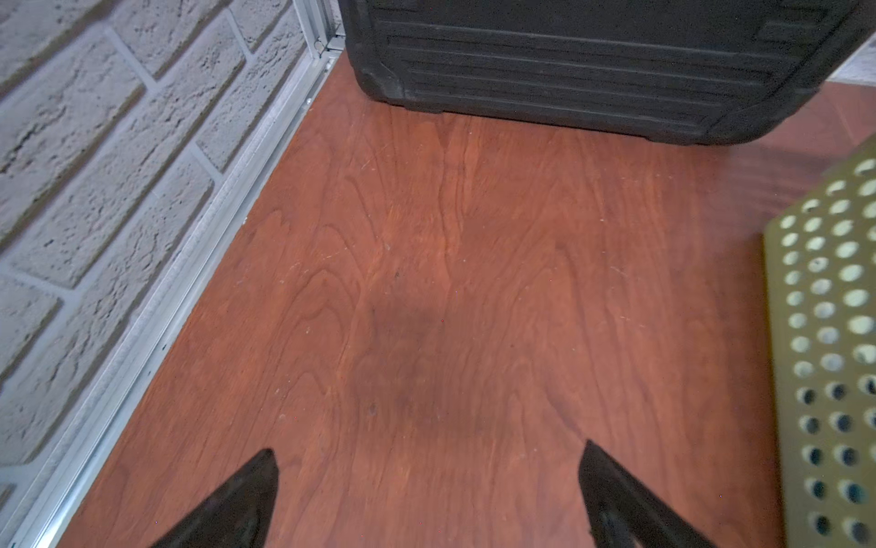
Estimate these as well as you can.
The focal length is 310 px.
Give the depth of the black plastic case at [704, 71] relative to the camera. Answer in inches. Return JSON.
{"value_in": 8.9}
